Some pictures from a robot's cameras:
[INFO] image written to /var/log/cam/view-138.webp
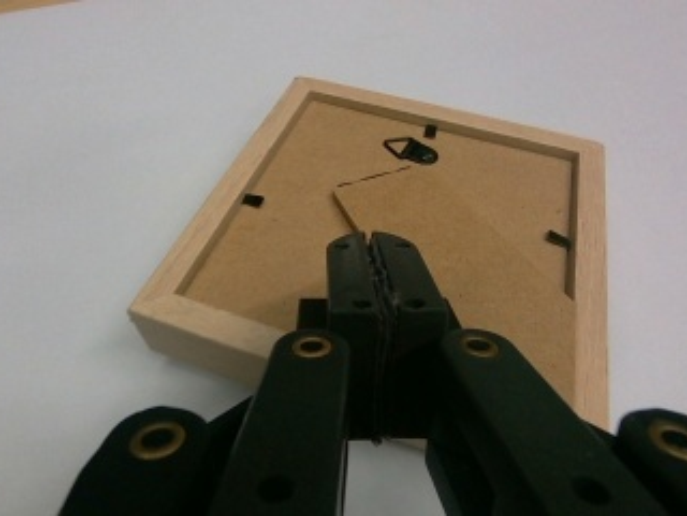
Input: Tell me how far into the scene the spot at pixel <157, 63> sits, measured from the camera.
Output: 9.6 inches
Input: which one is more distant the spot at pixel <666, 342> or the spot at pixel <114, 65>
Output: The spot at pixel <114, 65>
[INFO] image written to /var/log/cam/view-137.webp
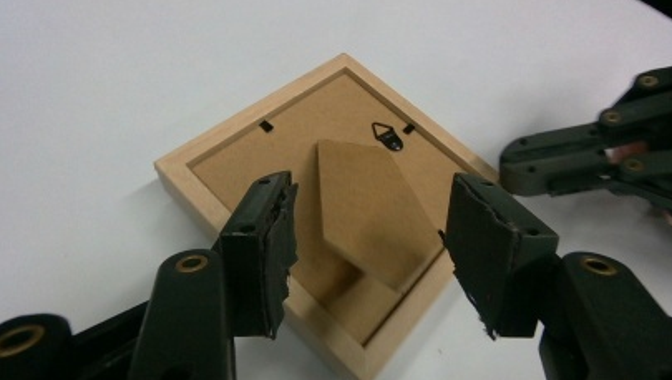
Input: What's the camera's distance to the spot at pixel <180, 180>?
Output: 5.8 inches
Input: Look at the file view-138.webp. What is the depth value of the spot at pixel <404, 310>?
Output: 2.9 inches
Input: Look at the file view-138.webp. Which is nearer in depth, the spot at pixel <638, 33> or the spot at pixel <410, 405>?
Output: The spot at pixel <410, 405>
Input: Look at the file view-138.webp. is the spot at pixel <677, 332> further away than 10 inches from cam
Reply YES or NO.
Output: NO
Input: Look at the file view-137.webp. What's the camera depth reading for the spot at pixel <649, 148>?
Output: 6.1 inches
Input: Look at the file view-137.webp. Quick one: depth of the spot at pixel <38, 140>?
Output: 7.0 inches
